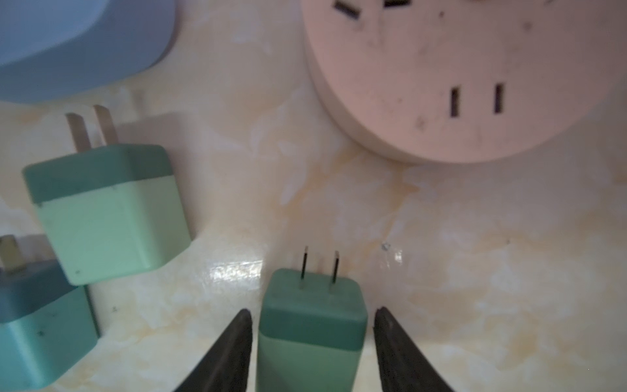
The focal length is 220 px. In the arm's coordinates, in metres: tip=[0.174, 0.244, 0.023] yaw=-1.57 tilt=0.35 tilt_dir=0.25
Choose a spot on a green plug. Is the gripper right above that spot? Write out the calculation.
Green plug: pixel (314, 313)
Going straight down, the gripper lands at: (309, 322)
Offset right in the picture ~ 0.003 m
Offset up in the picture ~ 0.012 m
Picture right, in the arm's axes = (cos(yaw), sin(yaw)) = (cos(-1.57), sin(-1.57)) = (0.001, -1.000)
Picture up, in the arm's axes = (-sin(yaw), cos(yaw)) = (1.000, 0.001)
Move = offset right * picture right + offset up * picture up = 0.003 * (0.001, -1.000) + 0.012 * (1.000, 0.001) = (0.012, -0.003) m
Goal = tip + move = (0.174, 0.244) + (0.012, -0.003) = (0.186, 0.241) m
Length of the move = sqrt(0.012**2 + (-0.003)**2) = 0.012 m
Lined up (within 0.02 m)? 0.012 < 0.02, so yes
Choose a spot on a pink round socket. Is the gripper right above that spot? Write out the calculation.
Pink round socket: pixel (445, 80)
Going straight down, the gripper lands at: (309, 322)
Offset right in the picture ~ 0.041 m
Offset up in the picture ~ 0.085 m
Picture right, in the arm's axes = (cos(yaw), sin(yaw)) = (cos(-1.57), sin(-1.57)) = (0.001, -1.000)
Picture up, in the arm's axes = (-sin(yaw), cos(yaw)) = (1.000, 0.001)
Move = offset right * picture right + offset up * picture up = 0.041 * (0.001, -1.000) + 0.085 * (1.000, 0.001) = (0.085, -0.041) m
Goal = tip + move = (0.174, 0.244) + (0.085, -0.041) = (0.259, 0.203) m
Length of the move = sqrt(0.085**2 + (-0.041)**2) = 0.094 m
Lined up (within 0.02 m)? 0.094 >= 0.02, so no
